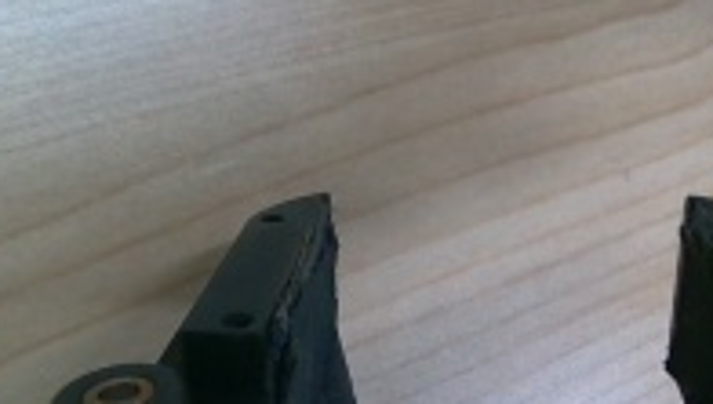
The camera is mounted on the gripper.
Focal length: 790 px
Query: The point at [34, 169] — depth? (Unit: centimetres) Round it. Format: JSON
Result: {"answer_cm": 11}
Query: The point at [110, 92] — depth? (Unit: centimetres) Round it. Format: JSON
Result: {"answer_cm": 11}
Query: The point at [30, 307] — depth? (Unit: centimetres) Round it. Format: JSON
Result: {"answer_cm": 11}
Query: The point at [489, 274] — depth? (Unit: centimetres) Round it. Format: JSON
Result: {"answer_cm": 13}
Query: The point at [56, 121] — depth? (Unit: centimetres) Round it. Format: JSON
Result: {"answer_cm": 11}
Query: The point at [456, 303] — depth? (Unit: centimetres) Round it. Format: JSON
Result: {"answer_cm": 13}
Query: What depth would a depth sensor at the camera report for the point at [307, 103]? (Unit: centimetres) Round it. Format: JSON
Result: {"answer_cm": 12}
